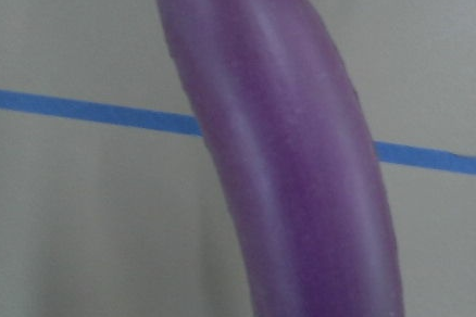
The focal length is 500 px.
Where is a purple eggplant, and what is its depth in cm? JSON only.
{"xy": [317, 302], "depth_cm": 10.5}
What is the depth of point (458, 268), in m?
0.268
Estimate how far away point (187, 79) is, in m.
0.112
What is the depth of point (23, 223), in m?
0.286
